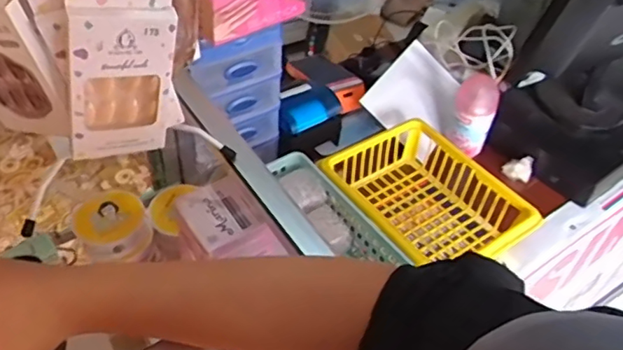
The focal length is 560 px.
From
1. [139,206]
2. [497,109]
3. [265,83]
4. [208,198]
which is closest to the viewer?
[208,198]

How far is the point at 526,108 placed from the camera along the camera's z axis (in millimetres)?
903

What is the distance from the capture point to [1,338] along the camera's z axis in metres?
0.36

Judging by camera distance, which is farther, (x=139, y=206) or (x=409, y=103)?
(x=409, y=103)

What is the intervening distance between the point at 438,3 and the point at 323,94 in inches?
75.70

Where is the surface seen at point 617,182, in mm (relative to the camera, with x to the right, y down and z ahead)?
(478, 11, 876)

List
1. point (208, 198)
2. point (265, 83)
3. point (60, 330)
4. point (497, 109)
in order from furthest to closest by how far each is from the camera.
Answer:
1. point (497, 109)
2. point (265, 83)
3. point (208, 198)
4. point (60, 330)

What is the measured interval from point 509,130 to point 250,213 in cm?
50.2

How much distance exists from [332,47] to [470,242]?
61.61 inches

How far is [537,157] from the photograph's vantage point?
2.878ft

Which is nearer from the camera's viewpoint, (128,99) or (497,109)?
(128,99)

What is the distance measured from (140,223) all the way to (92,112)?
0.967 feet

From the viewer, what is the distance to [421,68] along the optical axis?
0.98 meters

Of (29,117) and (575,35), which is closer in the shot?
(29,117)

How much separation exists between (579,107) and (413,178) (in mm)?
293

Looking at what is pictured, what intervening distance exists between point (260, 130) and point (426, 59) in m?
0.36

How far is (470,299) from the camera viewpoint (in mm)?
388

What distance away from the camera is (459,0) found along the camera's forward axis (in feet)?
8.28

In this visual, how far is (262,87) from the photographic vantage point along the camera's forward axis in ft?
2.53

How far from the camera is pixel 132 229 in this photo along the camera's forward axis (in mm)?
667

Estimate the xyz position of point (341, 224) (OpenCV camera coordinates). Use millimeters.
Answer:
(39, 65, 742)

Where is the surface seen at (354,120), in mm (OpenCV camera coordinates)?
(75, -96, 973)

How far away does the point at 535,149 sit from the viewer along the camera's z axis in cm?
88.4
